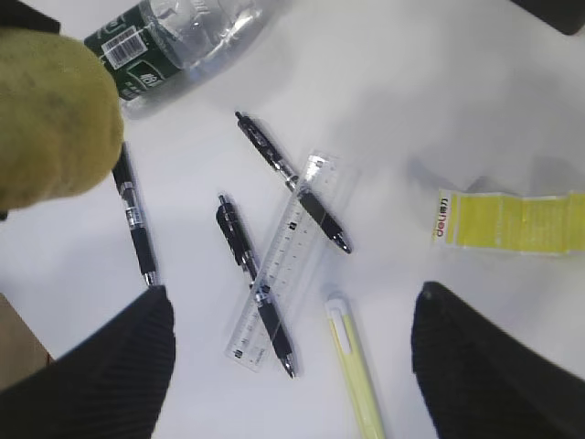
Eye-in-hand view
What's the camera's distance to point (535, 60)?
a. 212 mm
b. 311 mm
b

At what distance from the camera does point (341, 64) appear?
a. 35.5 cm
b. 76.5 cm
a

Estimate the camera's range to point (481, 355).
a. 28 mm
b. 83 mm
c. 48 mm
b

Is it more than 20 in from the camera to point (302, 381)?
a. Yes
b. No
b

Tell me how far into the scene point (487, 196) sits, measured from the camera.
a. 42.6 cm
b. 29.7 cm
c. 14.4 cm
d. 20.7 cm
b

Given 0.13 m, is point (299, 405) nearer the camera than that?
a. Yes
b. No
b

